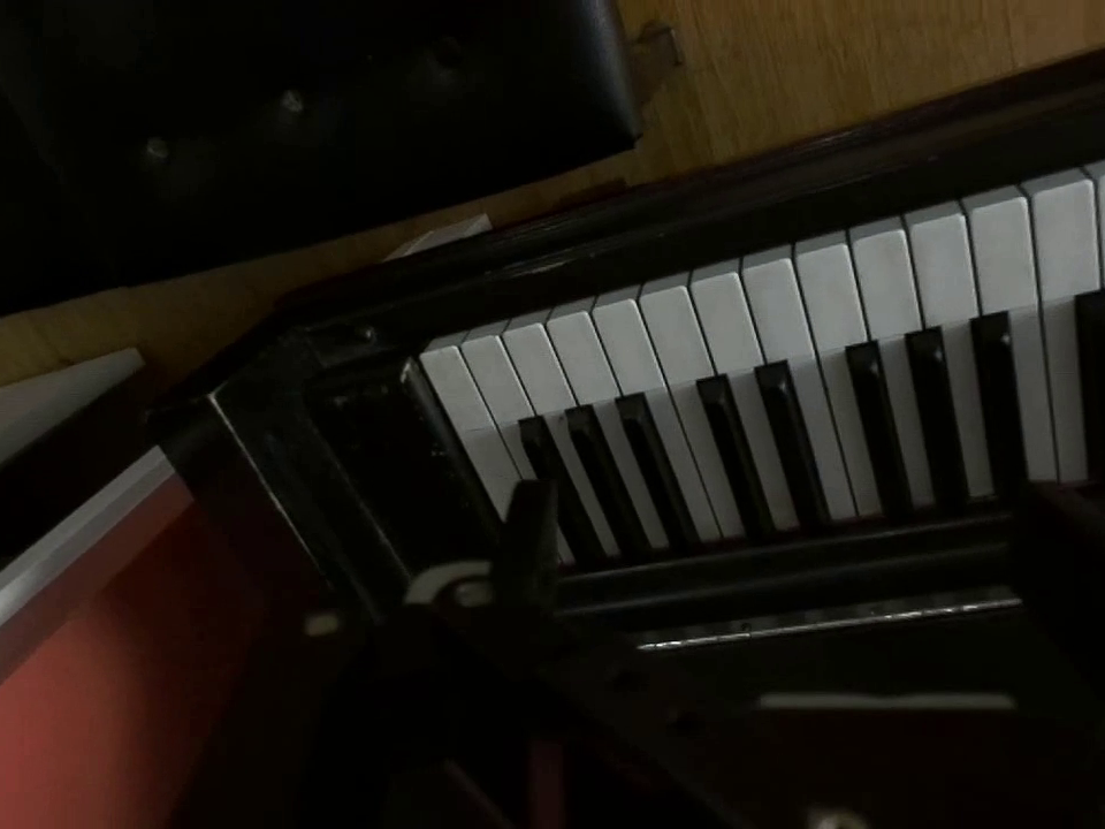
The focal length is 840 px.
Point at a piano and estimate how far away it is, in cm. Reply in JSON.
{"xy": [995, 295], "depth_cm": 35.4}
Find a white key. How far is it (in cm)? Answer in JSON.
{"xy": [718, 295], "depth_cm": 37.4}
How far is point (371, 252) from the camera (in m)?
1.212
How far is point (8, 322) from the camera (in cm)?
139.6
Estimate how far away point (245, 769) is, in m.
0.084
